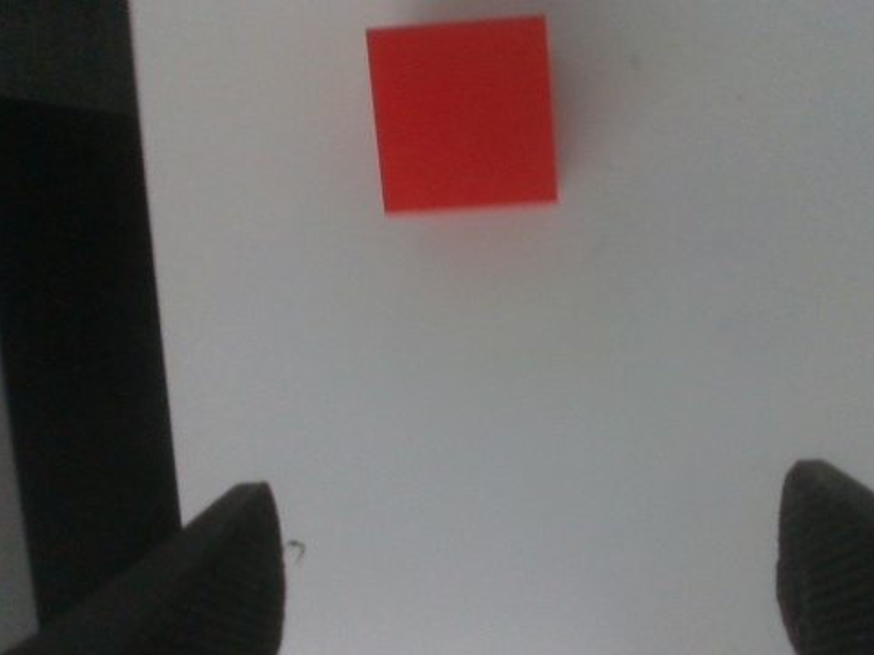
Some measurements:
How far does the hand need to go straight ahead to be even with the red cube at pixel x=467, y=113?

about 5.0 in

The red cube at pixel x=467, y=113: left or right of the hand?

left

